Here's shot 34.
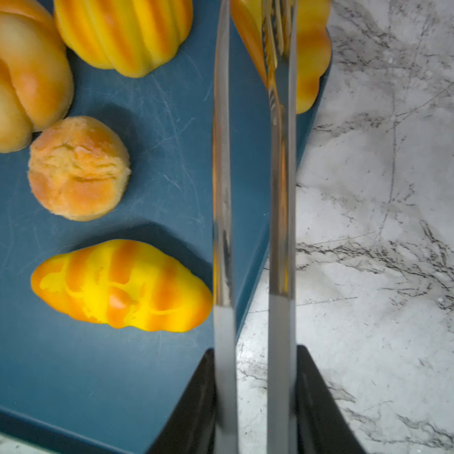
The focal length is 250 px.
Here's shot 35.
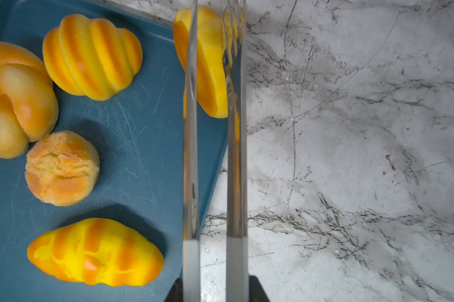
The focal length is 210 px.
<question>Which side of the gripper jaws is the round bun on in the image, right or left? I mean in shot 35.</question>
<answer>left</answer>
